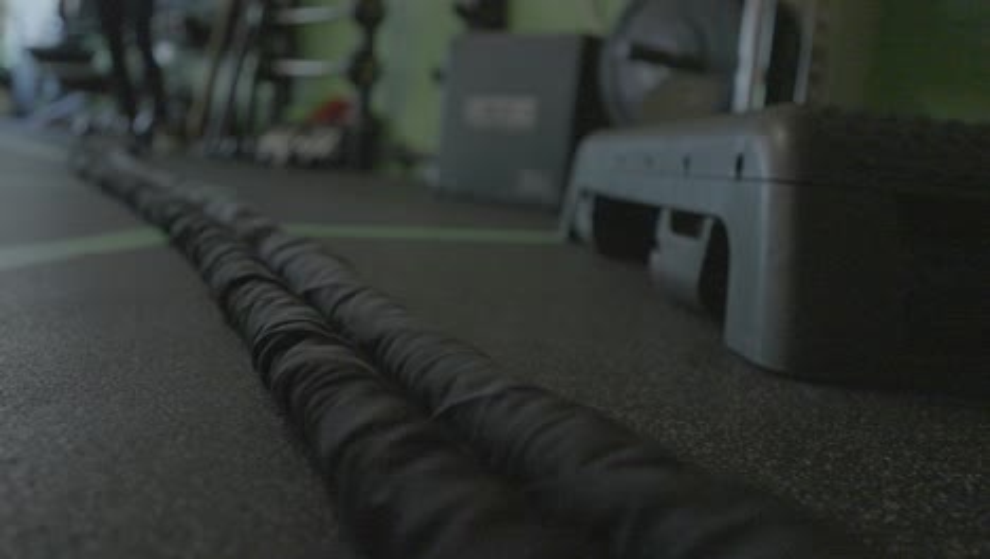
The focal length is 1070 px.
1. Edge to edge, how wide is the gray plyo box at pixel [515, 115]?
A. 30 centimetres
B. 62 centimetres
B.
2. What's the camera depth reading for the gray plyo box at pixel [515, 115]?
A. 374 centimetres
B. 110 centimetres
C. 203 centimetres
A.
